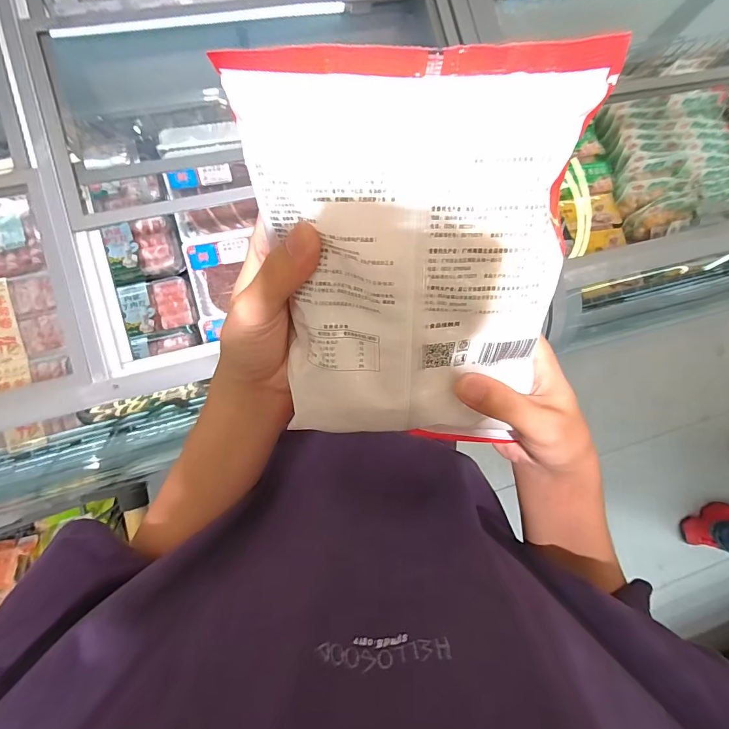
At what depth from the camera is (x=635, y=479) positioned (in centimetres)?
161.8

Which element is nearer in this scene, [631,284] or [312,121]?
[312,121]

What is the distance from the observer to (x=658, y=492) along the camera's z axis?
1.599 m

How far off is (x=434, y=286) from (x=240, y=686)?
0.215 meters

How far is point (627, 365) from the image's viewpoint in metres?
1.542

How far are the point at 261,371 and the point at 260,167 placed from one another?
123 millimetres

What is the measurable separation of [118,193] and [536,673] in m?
1.033

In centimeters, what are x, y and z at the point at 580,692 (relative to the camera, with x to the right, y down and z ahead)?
(10.6, 16.1, 18.7)

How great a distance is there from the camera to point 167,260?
0.849 m

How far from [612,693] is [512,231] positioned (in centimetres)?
23.5

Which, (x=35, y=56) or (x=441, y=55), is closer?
(x=441, y=55)

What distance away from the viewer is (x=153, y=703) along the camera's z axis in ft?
0.597

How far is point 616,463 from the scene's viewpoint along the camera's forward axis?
1624mm

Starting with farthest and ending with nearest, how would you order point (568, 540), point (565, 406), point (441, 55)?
1. point (568, 540)
2. point (565, 406)
3. point (441, 55)

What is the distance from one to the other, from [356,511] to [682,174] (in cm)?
141.3

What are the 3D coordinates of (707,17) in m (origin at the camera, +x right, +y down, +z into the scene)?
(0.883, -0.893, 0.982)

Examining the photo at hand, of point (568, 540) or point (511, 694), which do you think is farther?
point (568, 540)

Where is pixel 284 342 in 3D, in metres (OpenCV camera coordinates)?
(-0.051, -0.014, 0.244)

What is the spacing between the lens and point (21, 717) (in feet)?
0.572

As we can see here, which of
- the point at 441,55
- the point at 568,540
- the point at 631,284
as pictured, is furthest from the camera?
the point at 631,284

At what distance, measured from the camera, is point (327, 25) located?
748 mm

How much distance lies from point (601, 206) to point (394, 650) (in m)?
1.311

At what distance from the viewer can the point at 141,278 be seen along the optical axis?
0.832 m
